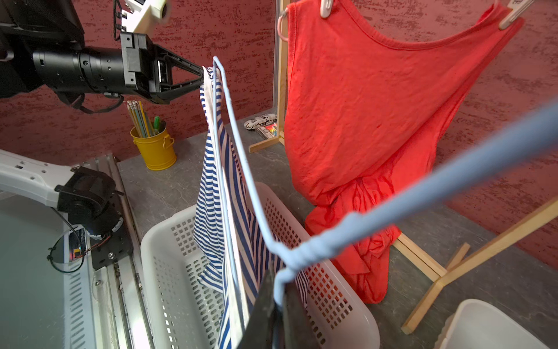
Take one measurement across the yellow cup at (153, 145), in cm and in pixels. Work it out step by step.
Actual size ~ 9.8 cm
Edge pixels: (140, 153), (170, 137)
Apparent size = sqrt((170 - 140)**2 + (153 - 137)**2) = 34 px
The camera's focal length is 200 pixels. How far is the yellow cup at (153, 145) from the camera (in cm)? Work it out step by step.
Distance = focal length * actual size / apparent size = 200 * 9.8 / 34 = 57.6 cm
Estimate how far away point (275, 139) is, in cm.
75.1
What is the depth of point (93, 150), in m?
0.64
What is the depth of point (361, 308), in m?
0.29
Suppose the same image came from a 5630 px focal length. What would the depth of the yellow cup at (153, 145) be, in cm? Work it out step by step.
Distance = focal length * actual size / apparent size = 5630 * 9.8 / 34 = 1622.8 cm
